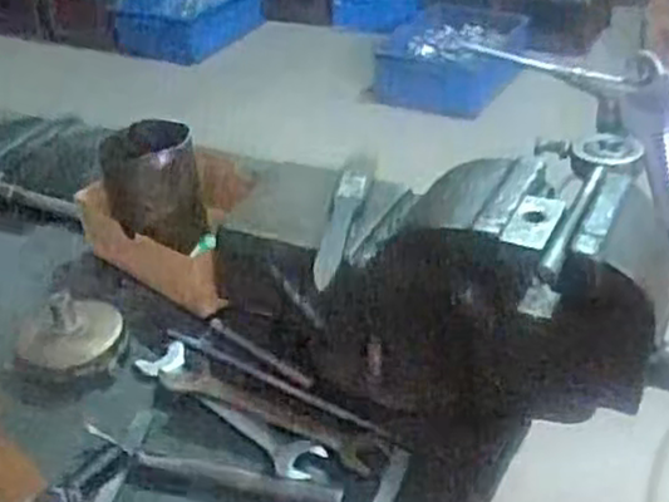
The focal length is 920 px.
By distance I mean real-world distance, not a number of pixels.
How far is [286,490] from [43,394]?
18.6 cm

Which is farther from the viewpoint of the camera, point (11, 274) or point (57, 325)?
point (11, 274)

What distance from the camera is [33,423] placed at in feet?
2.004

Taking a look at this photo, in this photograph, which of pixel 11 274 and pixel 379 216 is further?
pixel 11 274

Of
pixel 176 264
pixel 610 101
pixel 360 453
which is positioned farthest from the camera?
pixel 176 264

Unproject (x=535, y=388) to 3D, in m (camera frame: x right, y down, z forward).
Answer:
(0.132, 0.091, 0.602)

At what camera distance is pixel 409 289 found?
587 mm

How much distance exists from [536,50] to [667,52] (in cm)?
37.5

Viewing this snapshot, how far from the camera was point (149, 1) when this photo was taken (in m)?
2.759

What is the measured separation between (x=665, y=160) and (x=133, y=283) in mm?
428

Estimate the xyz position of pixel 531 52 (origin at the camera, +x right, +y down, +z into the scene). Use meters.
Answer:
(0.583, -0.589, 2.704)

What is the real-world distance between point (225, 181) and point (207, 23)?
213.5cm

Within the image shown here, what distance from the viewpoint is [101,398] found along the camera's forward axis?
643mm

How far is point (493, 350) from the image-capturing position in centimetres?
59.7

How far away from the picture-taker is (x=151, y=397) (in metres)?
0.658

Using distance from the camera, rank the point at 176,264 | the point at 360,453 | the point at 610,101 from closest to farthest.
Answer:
the point at 360,453 < the point at 610,101 < the point at 176,264

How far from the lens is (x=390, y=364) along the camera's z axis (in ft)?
2.022

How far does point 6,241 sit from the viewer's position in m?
0.823

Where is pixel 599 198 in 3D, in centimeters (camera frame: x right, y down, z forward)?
(16.4, -3.2, 56.4)

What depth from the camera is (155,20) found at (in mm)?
2814

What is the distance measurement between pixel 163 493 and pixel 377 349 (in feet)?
0.525

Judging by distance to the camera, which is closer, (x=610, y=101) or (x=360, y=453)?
(x=360, y=453)

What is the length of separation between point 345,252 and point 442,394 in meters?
0.117
